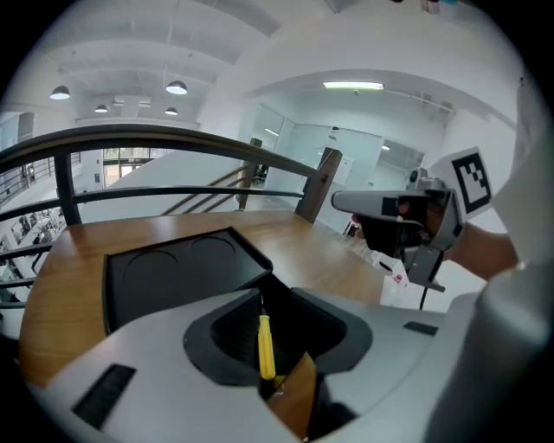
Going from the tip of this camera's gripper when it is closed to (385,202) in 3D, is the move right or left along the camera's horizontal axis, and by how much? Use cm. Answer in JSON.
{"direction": "right", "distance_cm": 10.9}

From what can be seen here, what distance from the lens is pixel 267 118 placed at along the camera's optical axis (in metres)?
3.033

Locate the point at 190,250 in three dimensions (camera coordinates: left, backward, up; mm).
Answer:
(149, -204, -50)

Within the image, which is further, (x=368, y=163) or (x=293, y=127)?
(x=293, y=127)

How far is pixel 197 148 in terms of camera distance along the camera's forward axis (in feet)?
1.397

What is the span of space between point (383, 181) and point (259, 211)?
451.3 centimetres

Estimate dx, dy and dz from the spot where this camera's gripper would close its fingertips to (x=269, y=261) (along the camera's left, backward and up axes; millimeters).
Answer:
(18, -117, -17)

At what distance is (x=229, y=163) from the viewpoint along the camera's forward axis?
6.625ft

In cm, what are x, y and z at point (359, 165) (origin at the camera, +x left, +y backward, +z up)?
(-187.4, -247.6, 126.5)

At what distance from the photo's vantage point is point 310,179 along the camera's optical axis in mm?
1081

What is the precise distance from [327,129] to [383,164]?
7.040 ft

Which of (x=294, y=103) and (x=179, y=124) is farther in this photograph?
(x=179, y=124)

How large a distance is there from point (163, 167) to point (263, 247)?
203.9 cm

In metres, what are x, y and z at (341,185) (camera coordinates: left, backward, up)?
(-1.560, -2.830, 0.871)

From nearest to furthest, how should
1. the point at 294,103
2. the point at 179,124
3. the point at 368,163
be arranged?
the point at 368,163
the point at 294,103
the point at 179,124

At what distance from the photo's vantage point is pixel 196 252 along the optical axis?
206 mm

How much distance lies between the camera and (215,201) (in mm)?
2086

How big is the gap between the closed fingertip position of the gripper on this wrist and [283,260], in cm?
27.0

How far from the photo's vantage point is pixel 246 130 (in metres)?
2.664

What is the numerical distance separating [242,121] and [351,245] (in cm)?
366.5

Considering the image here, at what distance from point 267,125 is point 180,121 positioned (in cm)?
376.5

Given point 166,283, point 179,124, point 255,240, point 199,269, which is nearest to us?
point 166,283

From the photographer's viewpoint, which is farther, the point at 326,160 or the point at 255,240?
the point at 326,160

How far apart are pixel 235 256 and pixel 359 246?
10.358 feet

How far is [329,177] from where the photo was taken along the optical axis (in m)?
1.219

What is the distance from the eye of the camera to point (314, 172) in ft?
3.440

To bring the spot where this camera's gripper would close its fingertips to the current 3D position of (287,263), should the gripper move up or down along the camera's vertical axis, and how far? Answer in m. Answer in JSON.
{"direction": "down", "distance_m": 0.066}
